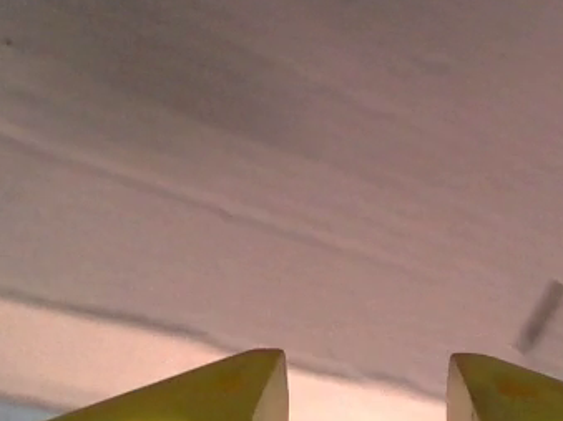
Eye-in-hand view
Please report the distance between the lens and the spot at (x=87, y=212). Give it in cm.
12.1 cm

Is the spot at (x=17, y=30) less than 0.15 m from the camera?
yes

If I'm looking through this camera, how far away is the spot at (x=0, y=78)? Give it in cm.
10.7 cm

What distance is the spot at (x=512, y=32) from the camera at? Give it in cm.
12.2 cm

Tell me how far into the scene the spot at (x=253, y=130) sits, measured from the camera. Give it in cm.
12.0 cm

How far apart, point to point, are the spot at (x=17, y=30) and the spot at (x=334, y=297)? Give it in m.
0.079 m

